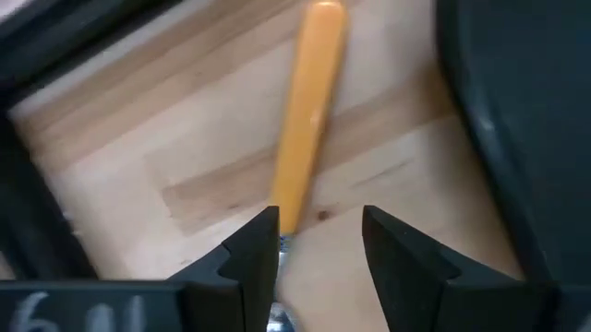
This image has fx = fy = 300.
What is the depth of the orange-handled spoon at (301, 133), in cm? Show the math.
Real span: about 1.6 cm
Opposite edges: (283, 130), (320, 137)
Apparent span = sqrt((320 - 283)^2 + (137 - 130)^2) = 38 px
Distance from the camera = focal length * real span / apparent span = 300 * 1.6 / 38 = 12.6 cm
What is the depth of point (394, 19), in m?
0.121
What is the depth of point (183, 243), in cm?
14.2
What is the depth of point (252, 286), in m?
0.064
